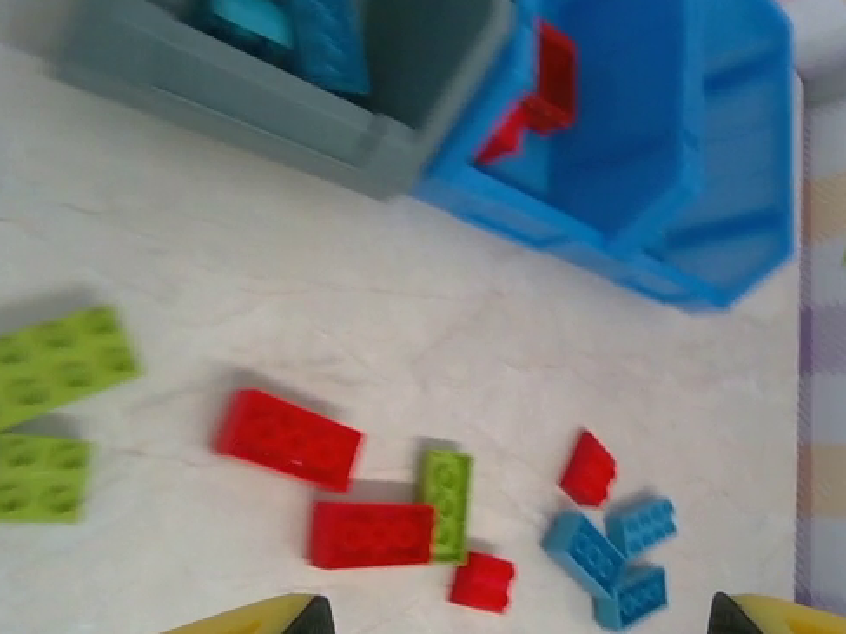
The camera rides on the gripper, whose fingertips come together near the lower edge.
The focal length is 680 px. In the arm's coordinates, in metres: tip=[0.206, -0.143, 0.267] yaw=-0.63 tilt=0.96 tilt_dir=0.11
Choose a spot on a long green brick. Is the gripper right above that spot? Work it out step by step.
Long green brick: pixel (30, 370)
Going straight down, the gripper lands at: (61, 527)
Gap right in the image ≈ -0.015 m
Gap up in the image ≈ 0.057 m
Image right, in the arm's axes = (cos(yaw), sin(yaw)) = (cos(-0.63), sin(-0.63)) = (0.808, -0.589)
Image up, in the arm's axes = (-sin(yaw), cos(yaw)) = (0.589, 0.808)
Move = gap right * image right + gap up * image up = -0.015 * (0.808, -0.589) + 0.057 * (0.589, 0.808) = (0.021, 0.055) m
Target = tip + move = (0.206, -0.143) + (0.021, 0.055) = (0.227, -0.088) m
Distance to move = sqrt(0.021^2 + 0.055^2) = 0.059 m
Lined up (within 0.02 m)? 0.059 >= 0.02, so no
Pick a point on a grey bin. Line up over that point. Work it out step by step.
Grey bin: pixel (435, 13)
Going straight down, the gripper lands at: (61, 527)
Gap right in the image ≈ 0.126 m
Gap up in the image ≈ 0.240 m
Image right, in the arm's axes = (cos(yaw), sin(yaw)) = (cos(-0.63), sin(-0.63)) = (0.808, -0.589)
Image up, in the arm's axes = (-sin(yaw), cos(yaw)) = (0.589, 0.808)
Move = gap right * image right + gap up * image up = 0.126 * (0.808, -0.589) + 0.240 * (0.589, 0.808) = (0.243, 0.120) m
Target = tip + move = (0.206, -0.143) + (0.243, 0.120) = (0.449, -0.023) m
Distance to move = sqrt(0.243^2 + 0.120^2) = 0.271 m
Lined up already (within 0.02 m)? 0.271 >= 0.02, so no
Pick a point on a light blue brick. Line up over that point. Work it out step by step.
Light blue brick: pixel (640, 596)
Going straight down, the gripper lands at: (61, 527)
Gap right in the image ≈ 0.368 m
Gap up in the image ≈ -0.077 m
Image right, in the arm's axes = (cos(yaw), sin(yaw)) = (cos(-0.63), sin(-0.63)) = (0.808, -0.589)
Image up, in the arm's axes = (-sin(yaw), cos(yaw)) = (0.589, 0.808)
Move = gap right * image right + gap up * image up = 0.368 * (0.808, -0.589) + (-0.077) * (0.589, 0.808) = (0.252, -0.279) m
Target = tip + move = (0.206, -0.143) + (0.252, -0.279) = (0.458, -0.422) m
Distance to move = sqrt(0.252^2 + (-0.279)^2) = 0.376 m
Lined up already (within 0.02 m)? 0.376 >= 0.02, so no
